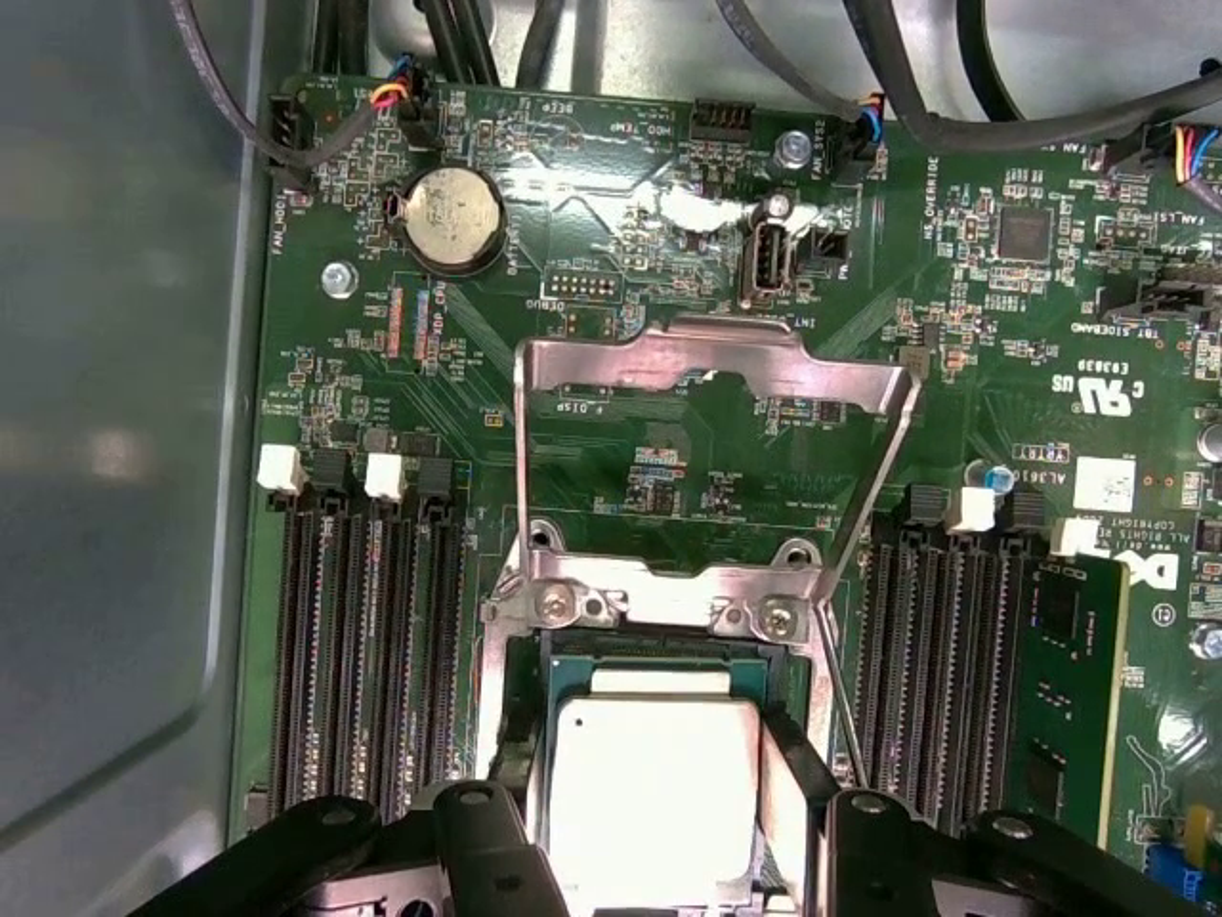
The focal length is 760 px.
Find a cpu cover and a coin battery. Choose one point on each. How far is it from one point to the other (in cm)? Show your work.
Cpu cover: at (711, 356), depth ≈ 11.1 cm
Coin battery: at (453, 214), depth ≈ 15.5 cm
Offset in the image plane ≈ 5.9 cm
Depth offset = 15.5 - 11.1 = 4.4 cm
Total distance = √(offset in the image plane² + depth offset²) = √(5.9² + 4.4²) = 7.4 cm
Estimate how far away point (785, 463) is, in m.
0.162
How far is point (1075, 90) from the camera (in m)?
0.174
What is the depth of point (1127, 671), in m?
0.165
